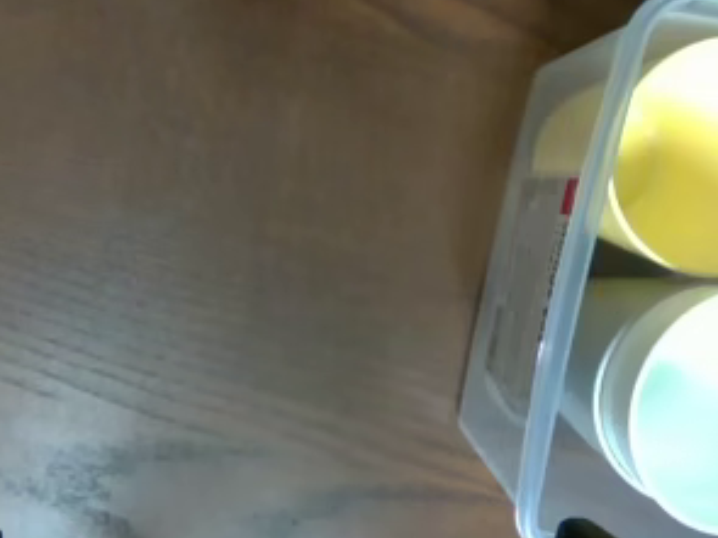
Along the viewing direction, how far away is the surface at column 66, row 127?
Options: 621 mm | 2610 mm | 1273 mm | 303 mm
303 mm
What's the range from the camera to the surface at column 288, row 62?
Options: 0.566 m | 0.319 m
0.319 m
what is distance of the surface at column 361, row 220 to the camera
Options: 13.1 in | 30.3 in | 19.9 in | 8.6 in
13.1 in
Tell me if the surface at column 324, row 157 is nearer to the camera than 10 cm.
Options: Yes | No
No
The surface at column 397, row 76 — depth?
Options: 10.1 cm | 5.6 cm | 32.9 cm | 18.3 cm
32.9 cm
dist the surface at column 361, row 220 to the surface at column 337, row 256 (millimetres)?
18 mm
